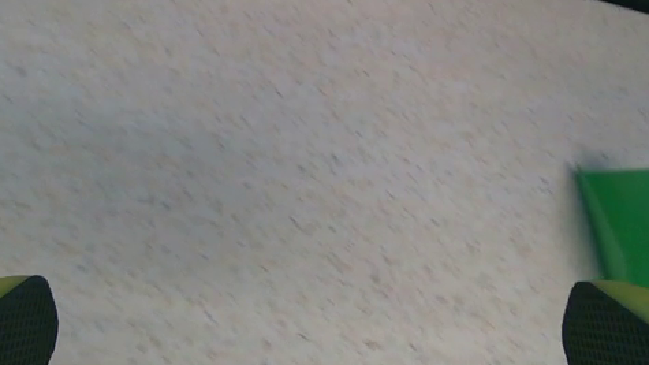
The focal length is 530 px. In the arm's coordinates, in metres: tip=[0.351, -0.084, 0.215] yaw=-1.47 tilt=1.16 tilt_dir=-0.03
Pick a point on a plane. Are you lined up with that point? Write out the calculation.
Plane: at (642, 227)
Going straight down, the gripper lands: below the image
Offset right in the image ~ 0.302 m
Offset up in the image ~ 0.141 m
Image right, in the arm's axes = (cos(yaw), sin(yaw)) = (cos(-1.47), sin(-1.47)) = (0.101, -0.995)
Image up, in the arm's axes = (-sin(yaw), cos(yaw)) = (0.995, 0.101)
Move = offset right * image right + offset up * image up = 0.302 * (0.101, -0.995) + 0.141 * (0.995, 0.101) = (0.171, -0.286) m
Target = tip + move = (0.351, -0.084) + (0.171, -0.286) = (0.522, -0.370) m
Distance to move = sqrt(0.171**2 + (-0.286)**2) = 0.333 m
Lined up (within 0.02 m)? 0.333 >= 0.02, so no
